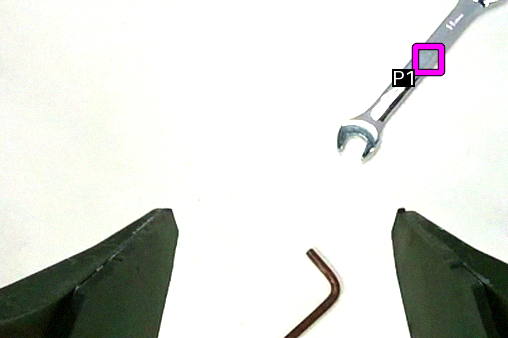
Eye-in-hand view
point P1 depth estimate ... 29.5 centimeters
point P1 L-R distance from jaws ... Right 8.7 centimeters
